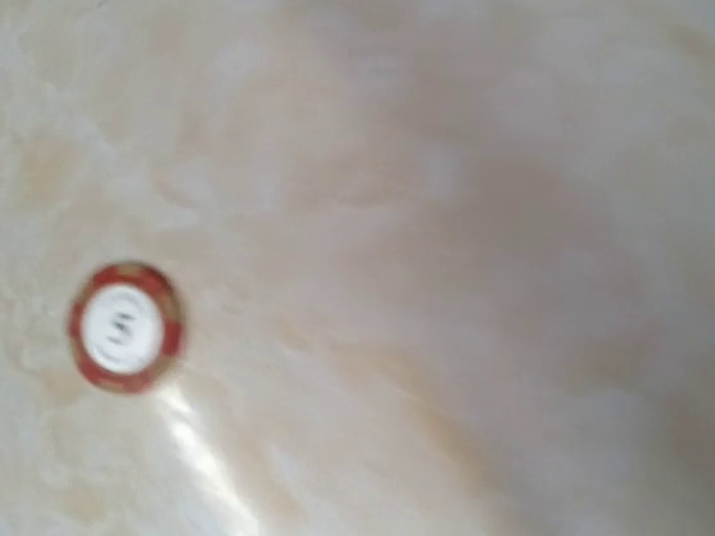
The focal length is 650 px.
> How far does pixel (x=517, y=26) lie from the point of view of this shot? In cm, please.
Around 18.2 centimetres
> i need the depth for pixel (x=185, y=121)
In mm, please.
Around 200 millimetres
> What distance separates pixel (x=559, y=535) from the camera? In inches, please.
Around 6.4 inches
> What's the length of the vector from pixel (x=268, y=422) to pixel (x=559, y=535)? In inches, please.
Around 3.3 inches
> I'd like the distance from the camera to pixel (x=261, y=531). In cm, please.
Around 17.8 centimetres
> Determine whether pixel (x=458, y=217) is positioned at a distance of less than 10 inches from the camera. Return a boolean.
True
